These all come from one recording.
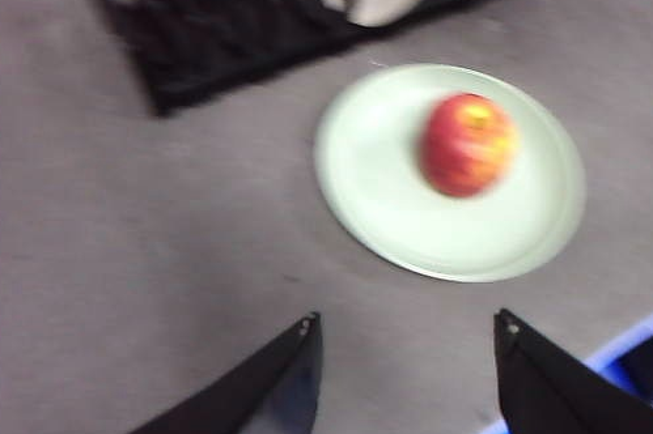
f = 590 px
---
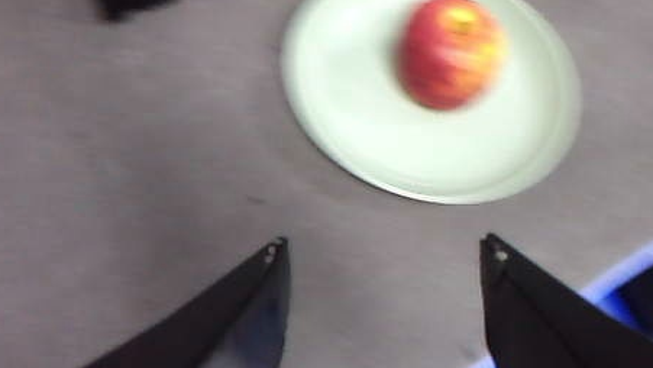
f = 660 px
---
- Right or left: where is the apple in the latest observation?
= right
